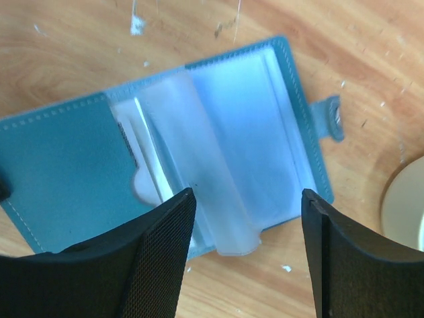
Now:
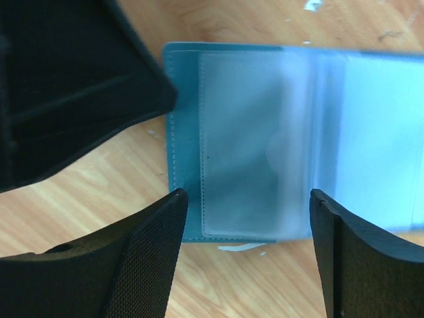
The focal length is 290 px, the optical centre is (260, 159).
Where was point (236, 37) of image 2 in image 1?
[77, 83]
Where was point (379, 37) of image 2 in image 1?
[215, 33]
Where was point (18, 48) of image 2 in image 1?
out of view
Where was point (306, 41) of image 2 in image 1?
[144, 63]
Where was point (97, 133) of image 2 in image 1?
moved
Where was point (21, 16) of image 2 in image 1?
out of view
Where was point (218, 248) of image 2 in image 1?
hidden
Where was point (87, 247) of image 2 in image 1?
on the gripper
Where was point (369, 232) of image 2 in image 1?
on the gripper
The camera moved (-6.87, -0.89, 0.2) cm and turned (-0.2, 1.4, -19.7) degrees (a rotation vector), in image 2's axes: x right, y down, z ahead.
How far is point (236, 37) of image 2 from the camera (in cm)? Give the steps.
Match in image 1: (77, 83)
Lens distortion: small
With the camera's turn undone = (77, 83) rotated by (0.2, -1.4, 19.7) degrees = (104, 21)
Disparity in x = 104 - 236 = -132 px
Pixels from centre = 104 - 260 = -156 px
Depth = (focal length * move right - pixels from centre * move ahead) / disparity = (290 * (-6.87) - (-156) * 0.2) / (-132) = (-1992.3 - (-31.2)) / (-132) = -1961.1 / (-132) = 14.9 cm
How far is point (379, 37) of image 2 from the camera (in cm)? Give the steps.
Match in image 1: (215, 33)
Lens distortion: small
With the camera's turn undone = (215, 33) rotated by (0.2, -1.4, 19.7) degrees = (253, 22)
Disparity in x = 253 - 379 = -126 px
Pixels from centre = 253 - 260 = -7 px
Depth = (focal length * move right - pixels from centre * move ahead) / disparity = (290 * (-6.87) - (-7) * 0.2) / (-126) = (-1992.3 - (-1.4)) / (-126) = -1990.9 / (-126) = 15.8 cm
